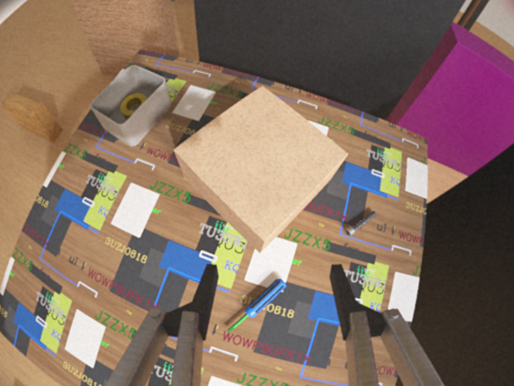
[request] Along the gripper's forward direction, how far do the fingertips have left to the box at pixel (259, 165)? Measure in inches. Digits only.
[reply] 9.0
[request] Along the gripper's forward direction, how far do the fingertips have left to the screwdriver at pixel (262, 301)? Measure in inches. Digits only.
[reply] 5.8
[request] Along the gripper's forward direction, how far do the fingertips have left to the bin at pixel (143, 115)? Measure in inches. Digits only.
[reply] 13.0
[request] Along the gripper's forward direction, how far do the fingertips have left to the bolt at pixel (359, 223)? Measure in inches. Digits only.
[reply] 9.9
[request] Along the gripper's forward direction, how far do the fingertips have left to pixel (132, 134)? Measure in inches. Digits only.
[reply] 12.3
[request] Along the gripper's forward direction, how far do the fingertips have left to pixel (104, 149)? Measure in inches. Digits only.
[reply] 12.4
